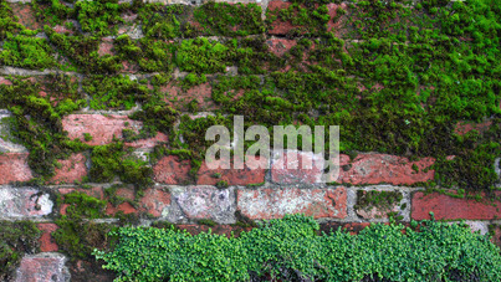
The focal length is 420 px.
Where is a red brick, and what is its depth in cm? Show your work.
Location: (292, 203)
Opposite edges: (238, 203), (346, 203)
Size in pixels = 346 - 238 = 108 px
True size: about 22.0 cm
Depth = focal length * true size / size in pixels = 420 * 22.0 / 108 = 85.6 cm
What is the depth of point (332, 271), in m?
0.83
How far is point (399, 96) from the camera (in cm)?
83.7
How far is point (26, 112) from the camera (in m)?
0.82
